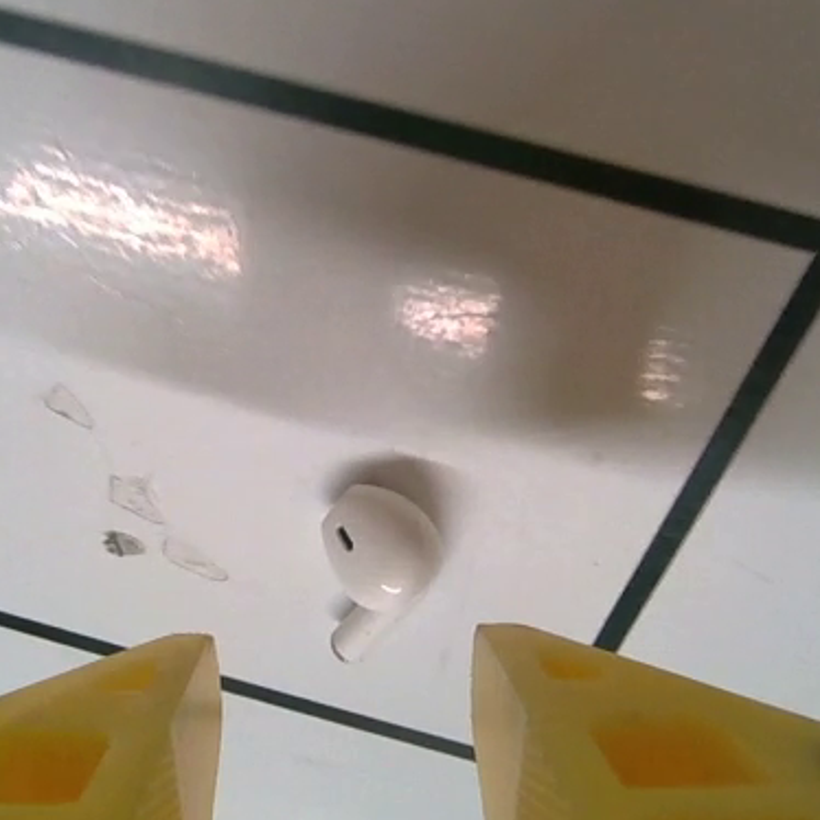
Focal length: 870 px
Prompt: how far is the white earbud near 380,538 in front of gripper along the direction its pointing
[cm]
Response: Approx. 2.3 cm.

